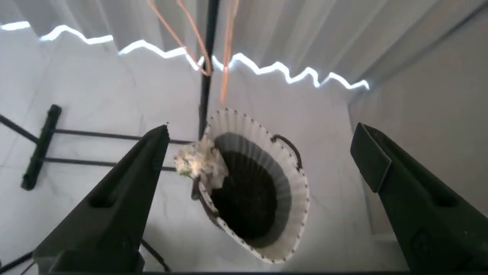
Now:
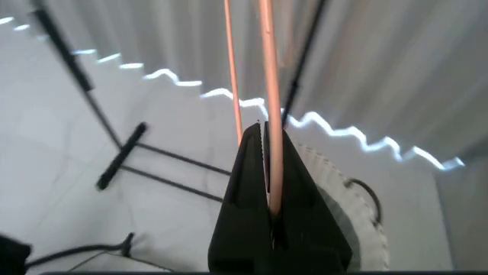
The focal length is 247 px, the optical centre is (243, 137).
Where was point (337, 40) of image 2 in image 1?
out of view
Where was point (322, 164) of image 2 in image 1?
[249, 124]
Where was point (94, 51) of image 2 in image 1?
out of view
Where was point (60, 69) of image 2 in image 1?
out of view
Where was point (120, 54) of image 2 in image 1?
out of view
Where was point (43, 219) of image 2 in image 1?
out of view
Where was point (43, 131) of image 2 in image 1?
out of view
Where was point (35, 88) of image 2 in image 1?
out of view
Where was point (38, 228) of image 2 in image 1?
out of view
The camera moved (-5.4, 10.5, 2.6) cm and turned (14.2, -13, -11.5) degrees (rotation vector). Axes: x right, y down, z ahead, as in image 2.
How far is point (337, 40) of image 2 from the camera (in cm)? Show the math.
Same point in image 1: out of view, so can't triangulate
Depth ≈ 102.4 cm
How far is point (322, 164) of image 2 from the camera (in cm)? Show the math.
Same point in image 1: (249, 124)
Lens distortion: small
Corrected for the turn = (249, 124) rotated by (-14.2, 13, 11.5) degrees = (303, 194)
Disparity in y = 194 − 164 = 30 px
Pixels from centre = 194 − 137 = 57 px
Depth = (focal length × move down − pixels from centre × move ahead) / disparity = (247 × 10.5 − 57 × 2.6) / 30 = (2593.5 − 148.2) / 30 = 2445.3 / 30 = 81.5 cm
